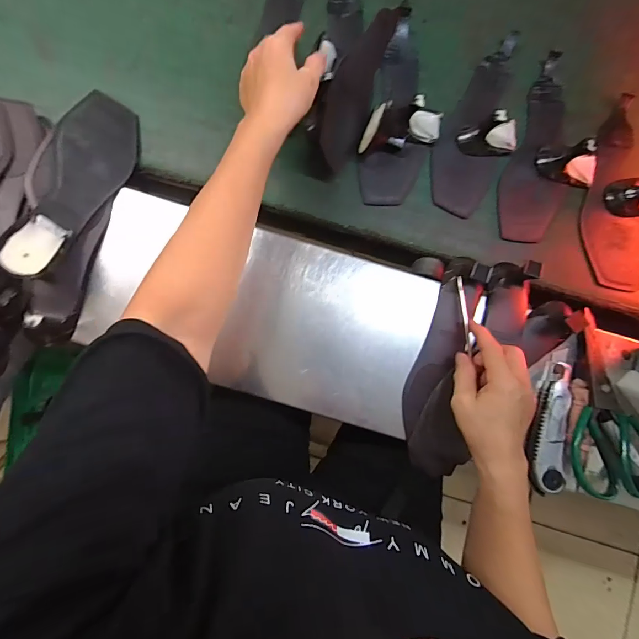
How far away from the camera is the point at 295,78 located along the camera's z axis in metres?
0.355

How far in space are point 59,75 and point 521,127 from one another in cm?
61.5

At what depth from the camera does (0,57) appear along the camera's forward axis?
489mm

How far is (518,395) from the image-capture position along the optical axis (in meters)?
0.354

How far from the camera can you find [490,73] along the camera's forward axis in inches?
19.78

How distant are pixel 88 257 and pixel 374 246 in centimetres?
35.3

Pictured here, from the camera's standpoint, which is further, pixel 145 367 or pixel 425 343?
pixel 425 343

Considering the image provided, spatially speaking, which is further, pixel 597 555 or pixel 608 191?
pixel 597 555

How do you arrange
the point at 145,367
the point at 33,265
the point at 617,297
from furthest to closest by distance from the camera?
the point at 617,297 → the point at 33,265 → the point at 145,367

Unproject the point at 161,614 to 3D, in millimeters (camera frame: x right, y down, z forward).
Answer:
(-77, 143, 178)

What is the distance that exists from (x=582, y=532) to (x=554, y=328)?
1270mm

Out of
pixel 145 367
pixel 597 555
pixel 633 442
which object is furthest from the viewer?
pixel 597 555

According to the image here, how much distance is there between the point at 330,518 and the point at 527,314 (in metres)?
0.333

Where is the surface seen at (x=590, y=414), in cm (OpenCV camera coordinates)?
(31.2, 10.9, 42.1)

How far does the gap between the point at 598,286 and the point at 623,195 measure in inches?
4.68

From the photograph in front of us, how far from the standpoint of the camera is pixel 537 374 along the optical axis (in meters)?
0.452

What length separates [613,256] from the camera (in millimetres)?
478

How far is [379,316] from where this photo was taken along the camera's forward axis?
45.0 centimetres

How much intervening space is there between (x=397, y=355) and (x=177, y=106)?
436mm

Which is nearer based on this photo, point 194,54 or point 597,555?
point 194,54

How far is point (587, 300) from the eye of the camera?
1.566 feet

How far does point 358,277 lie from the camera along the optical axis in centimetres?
45.3

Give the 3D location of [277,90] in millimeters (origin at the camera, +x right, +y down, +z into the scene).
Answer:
(-40, -216, 346)
